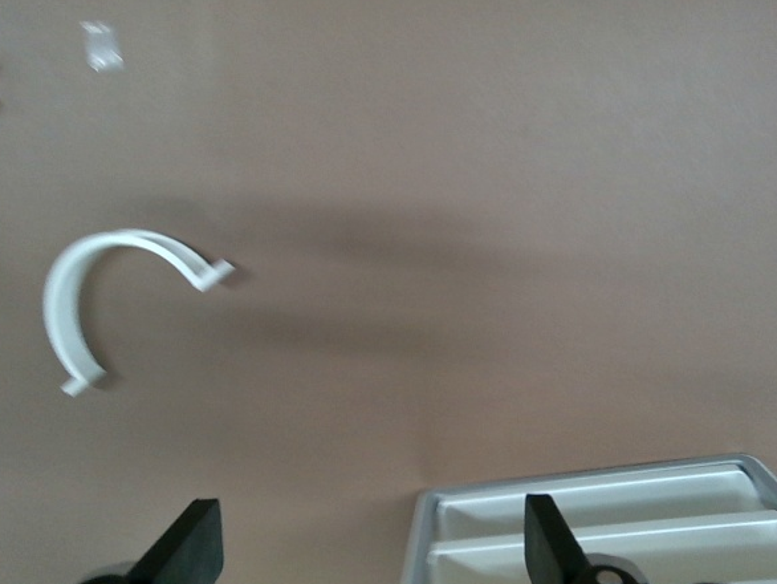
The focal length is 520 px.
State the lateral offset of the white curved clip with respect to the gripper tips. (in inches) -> Maybe 11.0 inches left.
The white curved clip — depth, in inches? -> I'd estimate 17.0 inches.
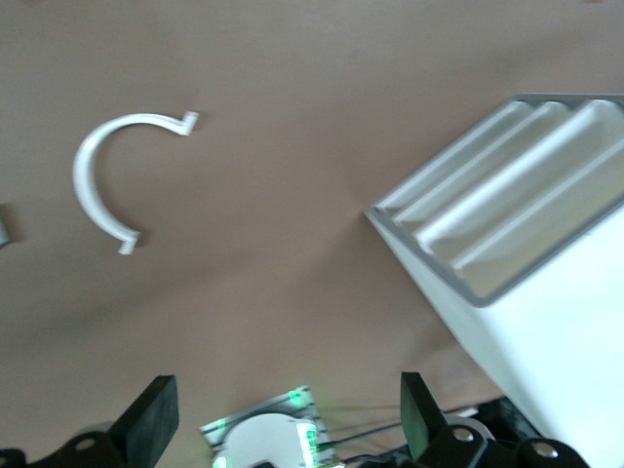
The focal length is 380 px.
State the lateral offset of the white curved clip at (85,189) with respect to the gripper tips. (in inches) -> Maybe 10.2 inches left.
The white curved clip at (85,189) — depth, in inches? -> I'd estimate 17.3 inches.
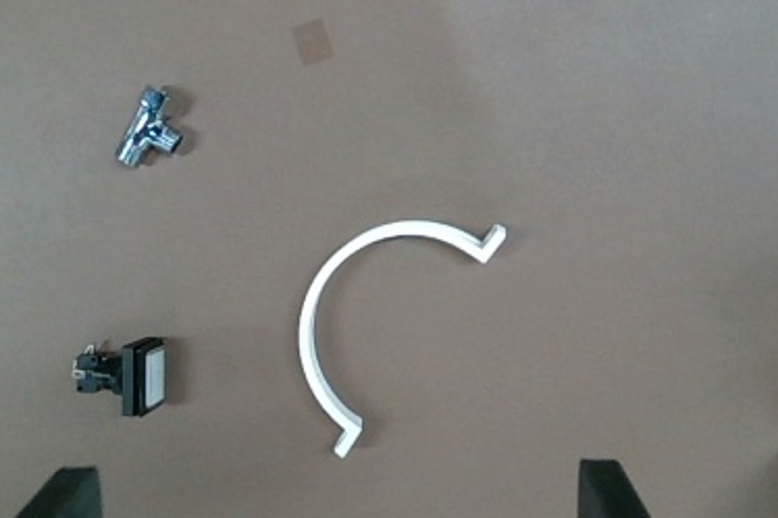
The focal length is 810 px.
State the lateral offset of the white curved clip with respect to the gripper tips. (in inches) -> Maybe 1.3 inches right.
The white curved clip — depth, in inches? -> I'd estimate 22.4 inches.
